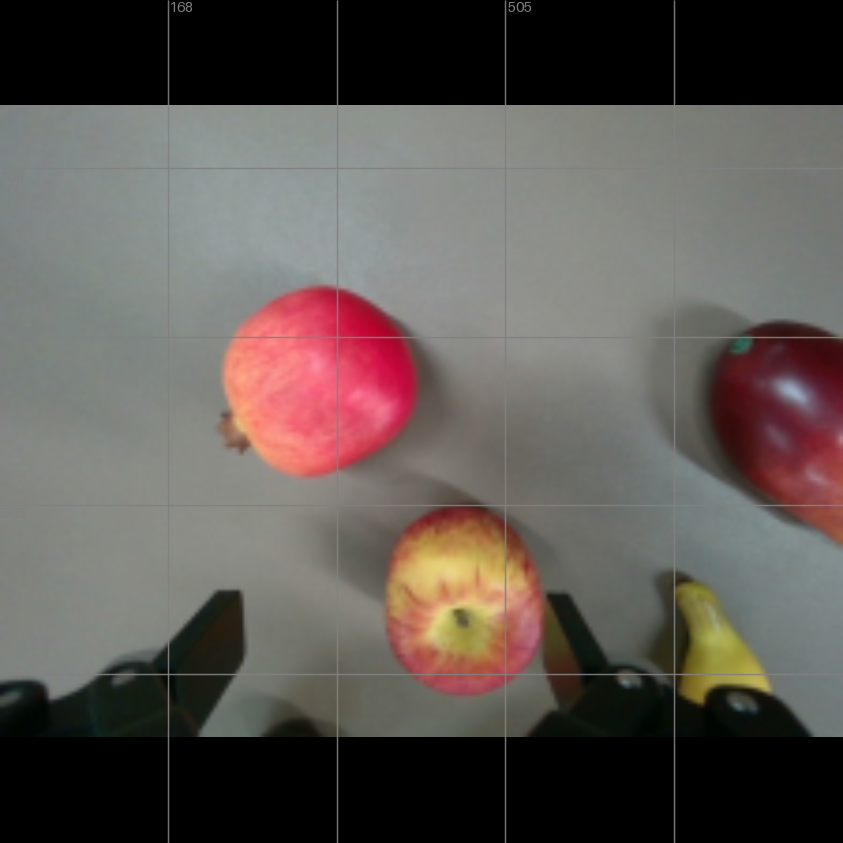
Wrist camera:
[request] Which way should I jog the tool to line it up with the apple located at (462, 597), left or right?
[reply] right
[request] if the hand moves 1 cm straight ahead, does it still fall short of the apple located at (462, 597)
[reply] yep
